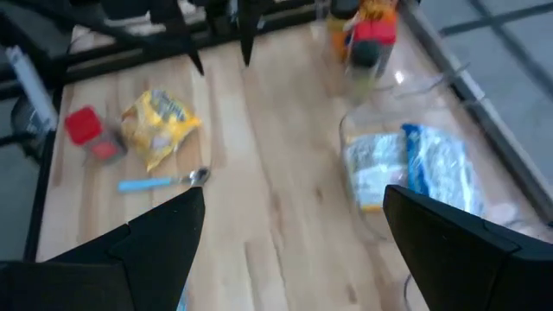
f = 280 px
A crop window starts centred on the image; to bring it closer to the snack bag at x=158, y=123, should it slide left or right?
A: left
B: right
A
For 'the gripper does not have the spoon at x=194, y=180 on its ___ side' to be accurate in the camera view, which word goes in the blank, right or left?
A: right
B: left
A
